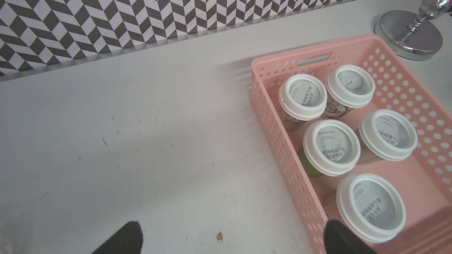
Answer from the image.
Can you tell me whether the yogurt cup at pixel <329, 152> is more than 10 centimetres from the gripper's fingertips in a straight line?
Yes
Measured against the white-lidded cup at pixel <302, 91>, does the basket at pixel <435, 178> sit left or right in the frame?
right
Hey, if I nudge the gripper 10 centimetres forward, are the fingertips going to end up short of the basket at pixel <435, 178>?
Yes
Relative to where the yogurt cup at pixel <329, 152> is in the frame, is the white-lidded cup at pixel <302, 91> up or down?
up
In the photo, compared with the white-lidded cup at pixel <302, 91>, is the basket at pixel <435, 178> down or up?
down
